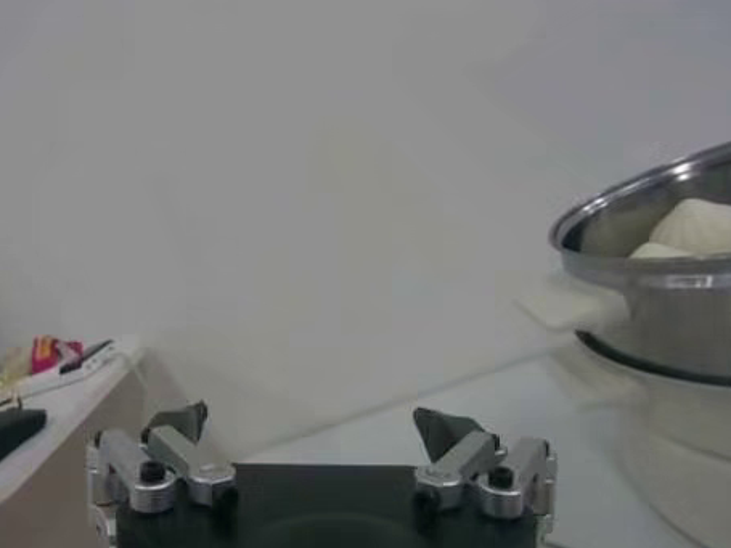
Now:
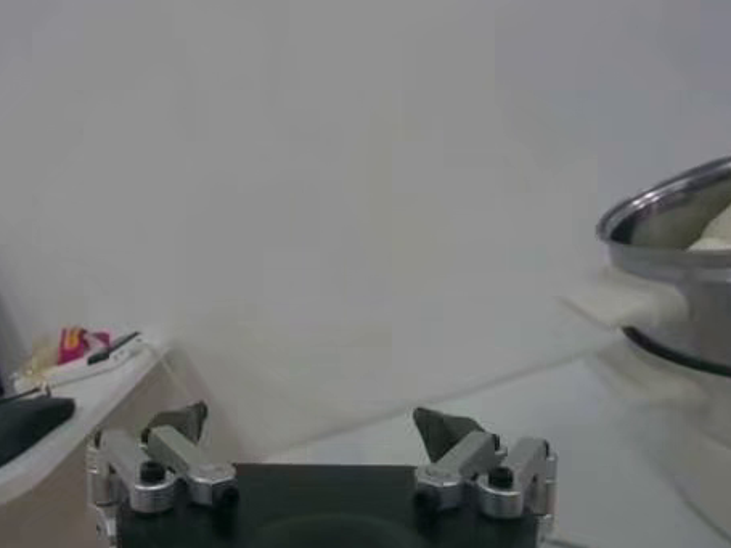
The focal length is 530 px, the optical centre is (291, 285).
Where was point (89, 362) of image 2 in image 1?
[61, 372]
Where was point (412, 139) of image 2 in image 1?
[377, 145]
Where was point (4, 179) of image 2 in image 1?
out of view
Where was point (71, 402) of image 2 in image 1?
[43, 413]
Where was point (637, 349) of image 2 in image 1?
[586, 350]
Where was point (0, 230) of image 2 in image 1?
out of view
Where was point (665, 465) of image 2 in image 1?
[620, 458]
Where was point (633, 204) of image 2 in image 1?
[583, 210]
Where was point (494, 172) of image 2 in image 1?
[457, 177]
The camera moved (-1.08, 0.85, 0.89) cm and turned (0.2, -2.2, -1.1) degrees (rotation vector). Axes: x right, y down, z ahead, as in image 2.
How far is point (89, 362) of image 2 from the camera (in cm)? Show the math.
In image 1: (61, 372)
Lens distortion: small
Without the rotation = (61, 372) rotated by (-0.2, 2.2, 1.1) degrees = (83, 368)
Parallax in x = 83 - 89 = -6 px, too small to triangulate
Depth by eye ≈ 64.9 cm
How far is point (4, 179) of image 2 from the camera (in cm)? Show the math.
In image 1: out of view, so can't triangulate
Depth by eye ≈ 71.4 cm
